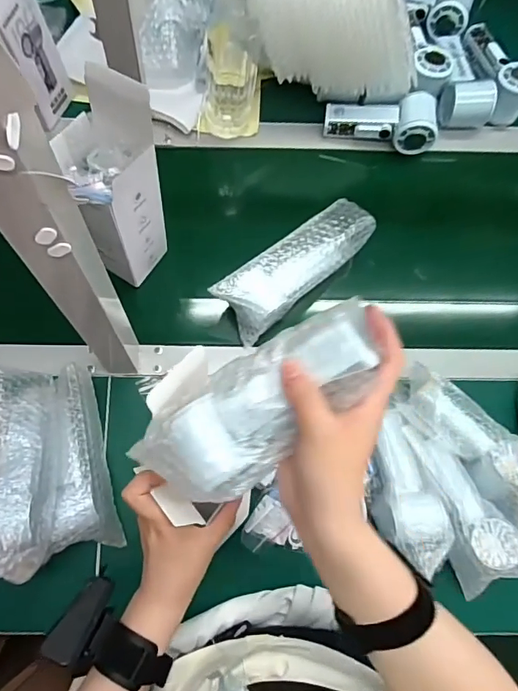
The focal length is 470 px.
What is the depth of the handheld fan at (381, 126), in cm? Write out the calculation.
Edge pixels: (323, 135), (437, 119)
Actual size ≈ 16.1 cm
Size in pixels = √((437 − 323)² + (135 − 119)²) = 115 px
Depth = focal length × actual size / size in pixels = 470 × 16.1 / 115 = 65.8 cm
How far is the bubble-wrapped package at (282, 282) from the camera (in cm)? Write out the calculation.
Edge pixels: (235, 314), (374, 218)
Actual size ≈ 21.5 cm
Size in pixels = √((374 − 235)² + (314 − 218)²) = 169 px
Depth = focal length × actual size / size in pixels = 470 × 21.5 / 169 = 59.8 cm
